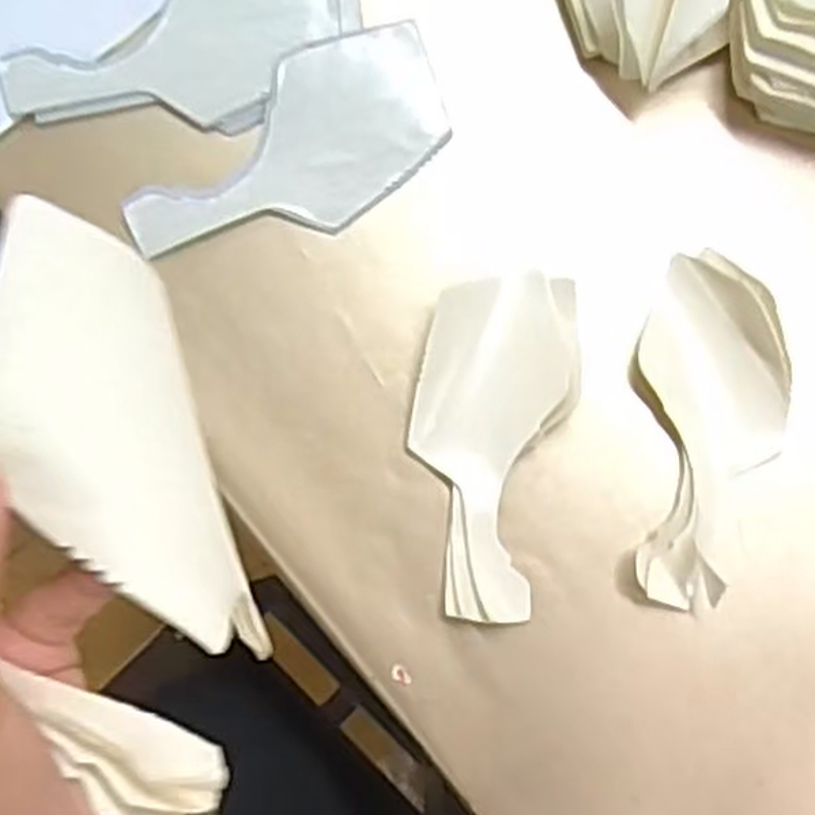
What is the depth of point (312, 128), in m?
0.548
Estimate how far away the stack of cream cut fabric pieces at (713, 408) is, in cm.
53.9
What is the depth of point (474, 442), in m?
0.530
